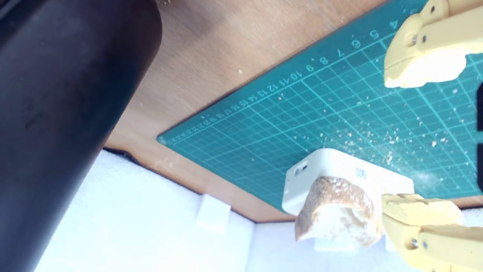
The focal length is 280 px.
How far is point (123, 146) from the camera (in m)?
0.511
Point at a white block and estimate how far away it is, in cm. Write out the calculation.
Position in the image: (213, 212)
Edges: (209, 230), (217, 199)
Size in the image = sqrt((217 - 209)^2 + (230 - 199)^2) = 32 px
True size ≈ 6.6 cm
Distance from the camera = focal length * true size / size in the image = 280 * 6.6 / 32 = 57.8 cm
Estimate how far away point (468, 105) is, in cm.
24.1
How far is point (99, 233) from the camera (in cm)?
47.8
